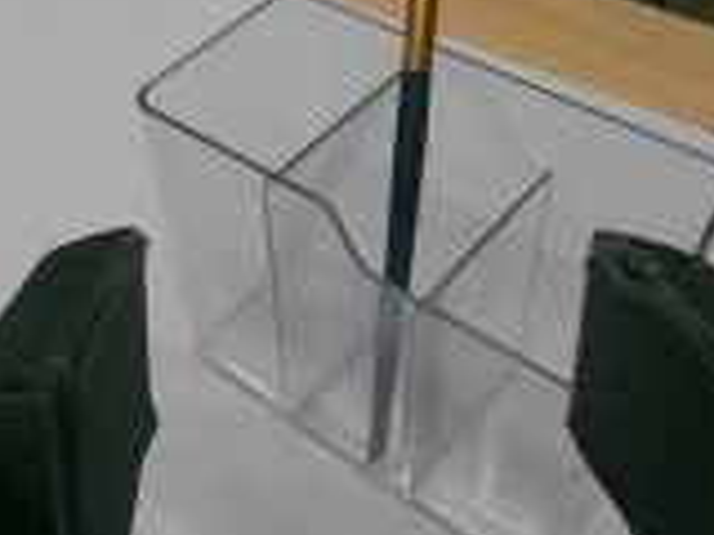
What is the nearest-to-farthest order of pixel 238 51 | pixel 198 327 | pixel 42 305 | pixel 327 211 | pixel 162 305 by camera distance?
pixel 42 305
pixel 327 211
pixel 238 51
pixel 198 327
pixel 162 305

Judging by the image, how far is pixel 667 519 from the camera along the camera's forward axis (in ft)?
0.289

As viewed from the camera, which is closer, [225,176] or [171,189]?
[225,176]

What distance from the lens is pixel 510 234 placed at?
0.237 meters

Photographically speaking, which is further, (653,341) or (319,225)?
(319,225)

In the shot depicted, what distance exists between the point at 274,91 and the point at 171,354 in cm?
9.3

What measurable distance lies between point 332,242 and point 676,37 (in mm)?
306

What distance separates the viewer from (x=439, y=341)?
0.684ft

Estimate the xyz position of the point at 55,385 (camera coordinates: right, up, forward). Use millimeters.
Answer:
(-23, -9, 72)

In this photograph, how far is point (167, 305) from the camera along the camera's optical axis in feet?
1.053

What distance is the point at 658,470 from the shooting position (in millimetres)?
89

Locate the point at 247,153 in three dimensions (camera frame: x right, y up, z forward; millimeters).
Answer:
(-31, 32, 274)

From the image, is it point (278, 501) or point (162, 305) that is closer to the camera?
point (278, 501)

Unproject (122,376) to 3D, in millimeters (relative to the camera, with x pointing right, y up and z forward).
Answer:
(-22, -10, 90)

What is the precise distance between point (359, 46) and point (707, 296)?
0.592 ft

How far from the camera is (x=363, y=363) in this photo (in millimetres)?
236

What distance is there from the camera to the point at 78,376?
0.247ft

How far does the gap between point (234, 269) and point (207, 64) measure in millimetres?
53

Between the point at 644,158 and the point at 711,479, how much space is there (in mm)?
154

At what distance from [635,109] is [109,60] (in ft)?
0.717

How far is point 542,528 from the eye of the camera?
237 mm

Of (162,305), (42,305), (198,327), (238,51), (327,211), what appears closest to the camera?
(42,305)

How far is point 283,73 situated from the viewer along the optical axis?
10.55 inches
